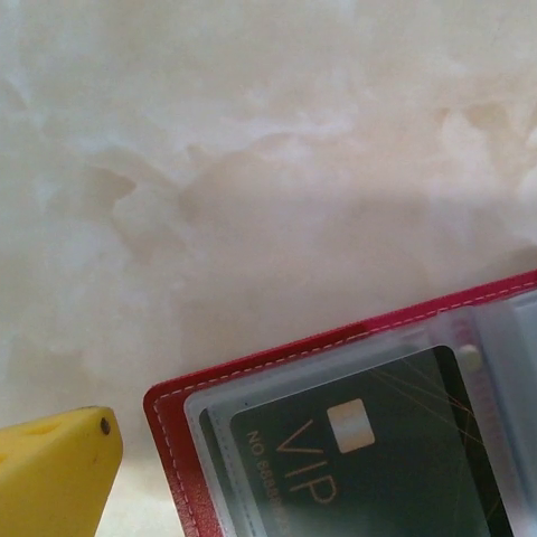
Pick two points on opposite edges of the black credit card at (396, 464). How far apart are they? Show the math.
Actual size ≈ 5.3 cm
Opposite edges: (259, 509), (480, 438)
Apparent size = √((480 - 259)² + (509 - 438)²) = 232 px
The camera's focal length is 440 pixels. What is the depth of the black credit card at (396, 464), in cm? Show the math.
Distance from the camera = focal length · actual size / apparent size = 440 · 5.3 / 232 = 10.1 cm
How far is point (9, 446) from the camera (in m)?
0.072
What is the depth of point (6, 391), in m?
0.116
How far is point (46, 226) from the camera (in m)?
0.114
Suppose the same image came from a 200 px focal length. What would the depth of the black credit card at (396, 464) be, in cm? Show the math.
Distance from the camera = focal length · actual size / apparent size = 200 · 5.3 / 232 = 4.6 cm
